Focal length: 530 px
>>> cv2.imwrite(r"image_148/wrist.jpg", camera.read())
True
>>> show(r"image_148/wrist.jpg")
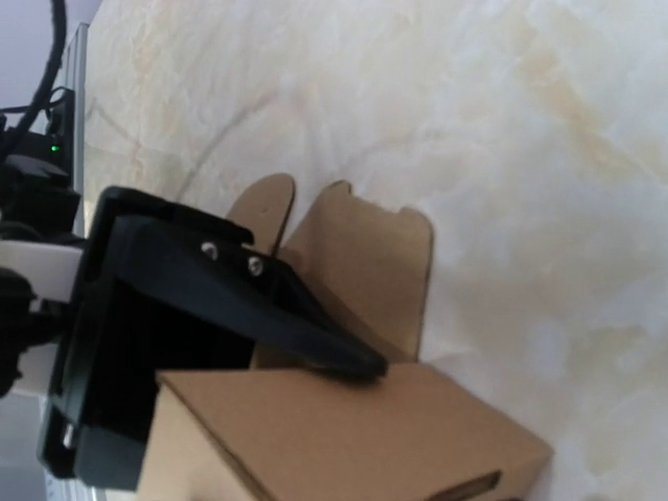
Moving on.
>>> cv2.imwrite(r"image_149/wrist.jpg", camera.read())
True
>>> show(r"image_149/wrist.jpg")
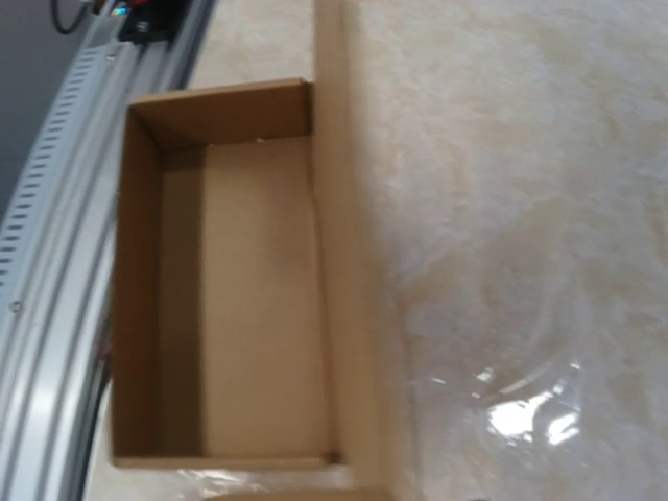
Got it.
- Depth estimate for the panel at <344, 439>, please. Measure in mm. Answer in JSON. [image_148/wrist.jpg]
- {"estimate_mm": 109}
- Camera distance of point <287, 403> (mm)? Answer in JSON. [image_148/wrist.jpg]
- {"estimate_mm": 117}
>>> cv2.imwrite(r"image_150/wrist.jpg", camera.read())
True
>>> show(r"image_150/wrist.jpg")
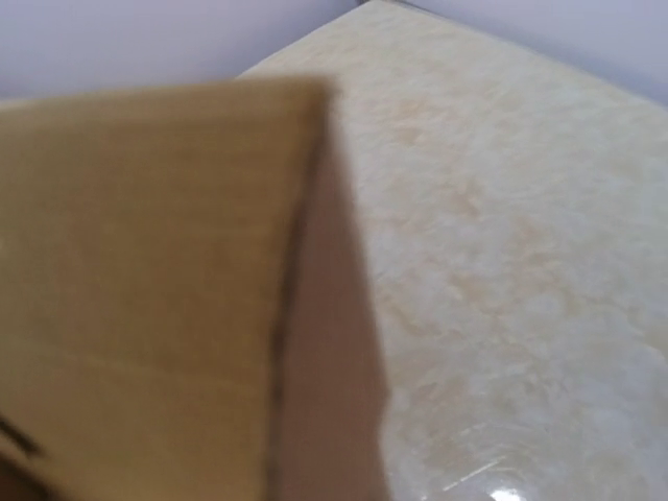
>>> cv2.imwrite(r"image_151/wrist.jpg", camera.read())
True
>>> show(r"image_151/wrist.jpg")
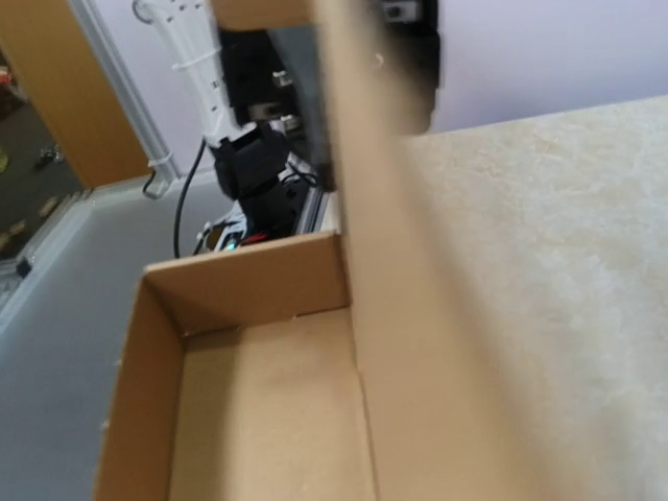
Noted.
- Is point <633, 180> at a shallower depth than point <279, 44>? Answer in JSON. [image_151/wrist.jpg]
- {"estimate": false}
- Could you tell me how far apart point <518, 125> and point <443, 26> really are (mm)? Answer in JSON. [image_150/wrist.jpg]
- {"estimate_mm": 249}
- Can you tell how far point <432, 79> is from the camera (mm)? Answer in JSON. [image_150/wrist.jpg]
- {"estimate_mm": 590}
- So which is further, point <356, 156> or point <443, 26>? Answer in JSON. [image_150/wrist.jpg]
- {"estimate": "point <443, 26>"}
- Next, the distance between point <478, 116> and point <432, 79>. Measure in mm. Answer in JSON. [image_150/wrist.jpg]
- {"estimate_mm": 97}
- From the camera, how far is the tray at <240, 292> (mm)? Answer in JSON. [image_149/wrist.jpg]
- {"estimate_mm": 273}
